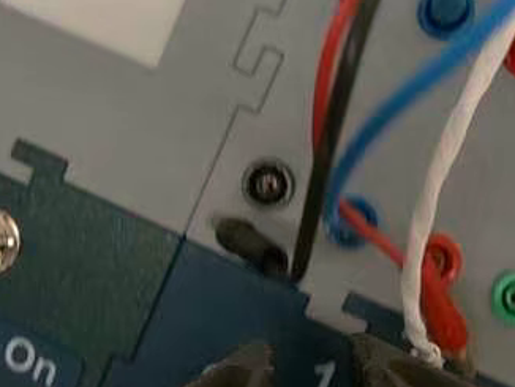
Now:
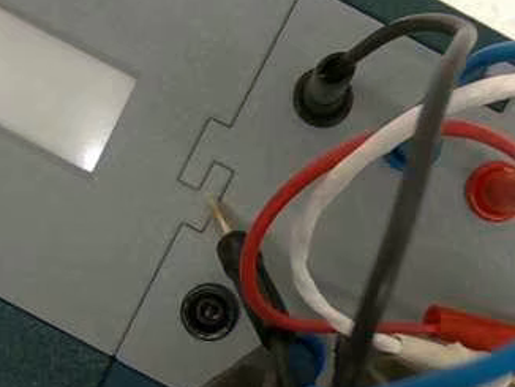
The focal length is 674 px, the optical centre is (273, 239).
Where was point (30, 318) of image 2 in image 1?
[108, 205]
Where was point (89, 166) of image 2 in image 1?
[153, 63]
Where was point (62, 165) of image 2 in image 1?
[130, 64]
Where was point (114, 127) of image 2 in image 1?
[174, 26]
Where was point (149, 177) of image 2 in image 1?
[207, 68]
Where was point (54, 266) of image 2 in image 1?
[127, 156]
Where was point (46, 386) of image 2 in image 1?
[125, 267]
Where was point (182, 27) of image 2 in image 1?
out of view
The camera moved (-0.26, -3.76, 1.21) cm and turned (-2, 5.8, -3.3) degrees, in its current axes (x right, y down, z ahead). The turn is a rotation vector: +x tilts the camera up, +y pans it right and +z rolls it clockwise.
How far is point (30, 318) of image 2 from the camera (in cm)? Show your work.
Same point in image 1: (108, 205)
Lens distortion: small
Without the rotation = (108, 205) rotated by (2, -5.8, 3.3) degrees = (36, 168)
Parallax in y = 168 - 318 = -150 px
Pixels from centre = 168 - 239 = -71 px
Depth = (focal length * move down - pixels from centre * move ahead) / parallax = (674 * (-3.76) - (-71) * 1.21) / (-150) = (-2534.24 - (-85.91)) / (-150) = -2448.33 / (-150) = 16.3 cm
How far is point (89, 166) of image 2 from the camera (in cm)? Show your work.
Same point in image 1: (153, 63)
Lens distortion: small
Without the rotation = (153, 63) rotated by (2, -5.8, 3.3) degrees = (91, 24)
Parallax in y = 24 - 166 = -142 px
Pixels from centre = 24 - 239 = -215 px
Depth = (focal length * move down - pixels from centre * move ahead) / parallax = (674 * (-3.76) - (-215) * 1.21) / (-142) = (-2534.24 - (-260.15)) / (-142) = -2274.09 / (-142) = 16.0 cm
